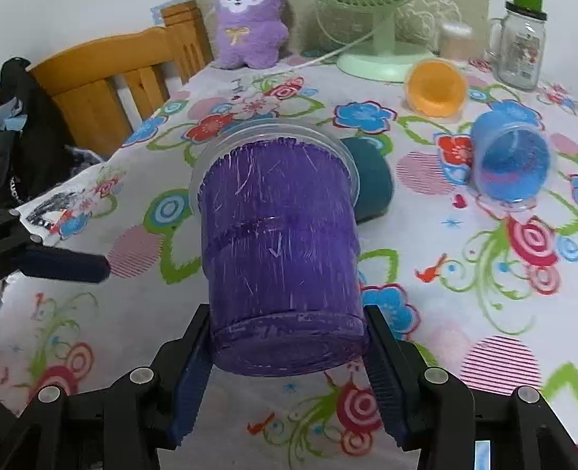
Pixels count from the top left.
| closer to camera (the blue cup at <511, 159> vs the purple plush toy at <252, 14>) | blue cup |
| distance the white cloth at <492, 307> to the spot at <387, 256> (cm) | 8.5 |
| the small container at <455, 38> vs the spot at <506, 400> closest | spot at <506, 400> |
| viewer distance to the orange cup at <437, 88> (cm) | 33.4 |
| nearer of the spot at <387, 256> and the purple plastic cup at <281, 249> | purple plastic cup at <281, 249> |
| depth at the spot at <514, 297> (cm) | 18.3 |
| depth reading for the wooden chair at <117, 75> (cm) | 68.3 |
